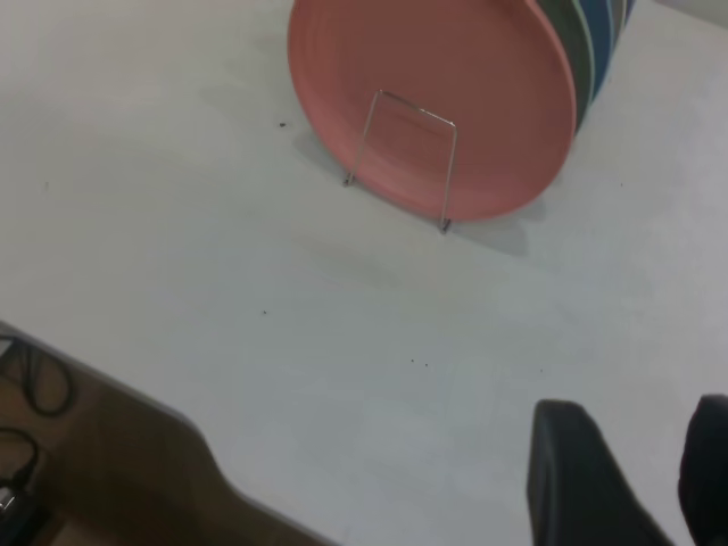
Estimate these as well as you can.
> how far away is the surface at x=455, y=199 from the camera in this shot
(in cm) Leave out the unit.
50.7
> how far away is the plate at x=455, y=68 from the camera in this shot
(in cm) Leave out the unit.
44.0
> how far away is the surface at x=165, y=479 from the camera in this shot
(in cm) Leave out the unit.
123.8
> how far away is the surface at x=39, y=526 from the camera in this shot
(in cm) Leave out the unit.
118.4
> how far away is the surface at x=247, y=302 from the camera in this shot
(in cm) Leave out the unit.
47.6
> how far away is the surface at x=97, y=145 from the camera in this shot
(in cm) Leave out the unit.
53.4
